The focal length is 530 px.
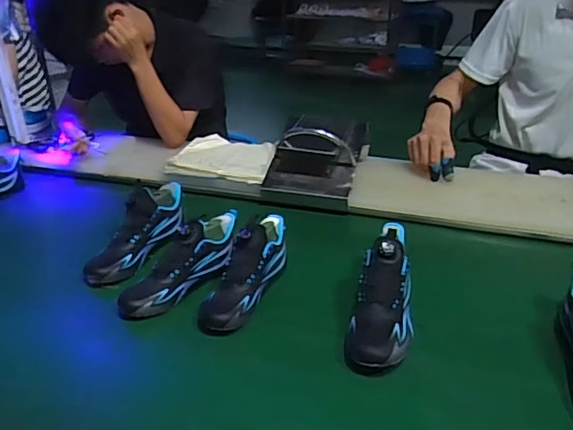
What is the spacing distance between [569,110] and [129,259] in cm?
123.2

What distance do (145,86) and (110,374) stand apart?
0.895 meters

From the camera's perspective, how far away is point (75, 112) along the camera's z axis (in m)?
1.657

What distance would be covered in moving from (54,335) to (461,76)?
130.0cm

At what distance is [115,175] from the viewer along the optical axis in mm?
1459

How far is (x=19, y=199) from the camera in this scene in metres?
1.408

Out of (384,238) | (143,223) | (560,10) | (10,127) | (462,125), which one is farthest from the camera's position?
(462,125)

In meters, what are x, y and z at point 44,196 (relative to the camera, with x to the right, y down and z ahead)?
(-0.659, -0.050, 1.429)

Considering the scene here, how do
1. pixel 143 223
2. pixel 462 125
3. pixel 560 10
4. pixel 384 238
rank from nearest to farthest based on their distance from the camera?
1. pixel 384 238
2. pixel 143 223
3. pixel 560 10
4. pixel 462 125

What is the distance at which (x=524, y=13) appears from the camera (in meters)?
1.454

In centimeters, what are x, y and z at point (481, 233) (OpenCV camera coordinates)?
(50.7, 4.8, 136.7)

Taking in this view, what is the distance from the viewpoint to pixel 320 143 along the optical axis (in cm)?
126.8

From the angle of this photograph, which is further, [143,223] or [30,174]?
[30,174]

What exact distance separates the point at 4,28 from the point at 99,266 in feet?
3.104

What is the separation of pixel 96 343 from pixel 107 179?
661 mm

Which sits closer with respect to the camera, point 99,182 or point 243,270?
point 243,270

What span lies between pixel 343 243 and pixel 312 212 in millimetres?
172

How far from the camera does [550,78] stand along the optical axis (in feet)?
4.759

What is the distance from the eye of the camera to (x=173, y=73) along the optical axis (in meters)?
1.551

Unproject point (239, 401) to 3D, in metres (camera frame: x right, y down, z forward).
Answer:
(-0.066, 0.261, 0.736)

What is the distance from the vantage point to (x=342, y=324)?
0.858 meters

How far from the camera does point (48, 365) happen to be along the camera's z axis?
83.8 cm
